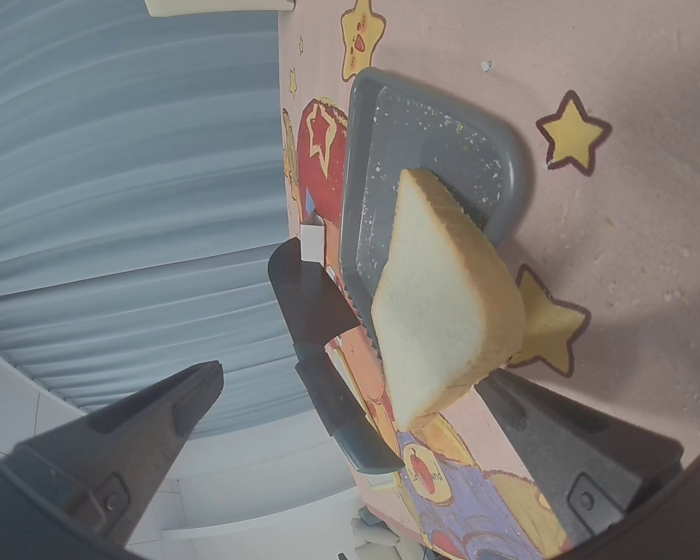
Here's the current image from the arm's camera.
Say the depth of the point at (371,186). I need it in inches. Digits only.
6.0
distance the point at (500,445) and the point at (211,107)
I need it in inches. Digits only.
38.1
From the camera's point of view, which is nearer: the point at (500,445) or the point at (164,315)?
point at (500,445)
